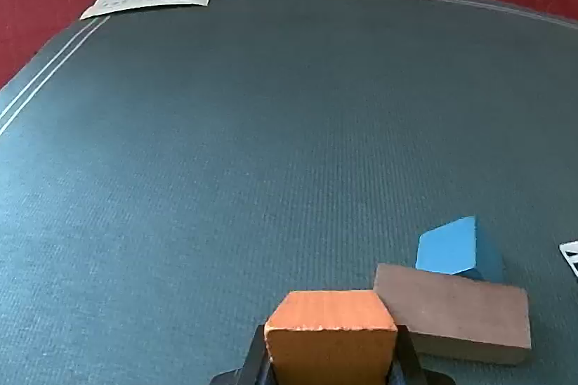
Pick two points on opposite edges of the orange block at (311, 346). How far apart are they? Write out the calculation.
True span ≈ 3.1 cm
Opposite edges: (266, 346), (395, 346)
Apparent span = 395 − 266 = 129 px
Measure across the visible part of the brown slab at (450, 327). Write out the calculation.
True span ≈ 2.9 cm
Opposite edges: (445, 357), (459, 276)
Apparent span = √((459 − 445)² + (357 − 276)²) = 82 px
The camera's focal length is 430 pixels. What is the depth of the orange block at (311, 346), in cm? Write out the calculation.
Depth = focal length × true span ÷ apparent span = 430 × 3.1 ÷ 129 = 10.3 cm
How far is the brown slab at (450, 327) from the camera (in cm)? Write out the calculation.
Depth = focal length × true span ÷ apparent span = 430 × 2.9 ÷ 82 = 15.2 cm
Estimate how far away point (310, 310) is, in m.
0.108
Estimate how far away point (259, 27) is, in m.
0.356
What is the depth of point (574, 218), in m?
0.204
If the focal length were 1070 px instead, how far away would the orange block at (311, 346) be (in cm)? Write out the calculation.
Depth = focal length × true span ÷ apparent span = 1070 × 3.1 ÷ 129 = 25.7 cm
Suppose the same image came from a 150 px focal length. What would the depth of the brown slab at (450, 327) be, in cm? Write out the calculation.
Depth = focal length × true span ÷ apparent span = 150 × 2.9 ÷ 82 = 5.3 cm
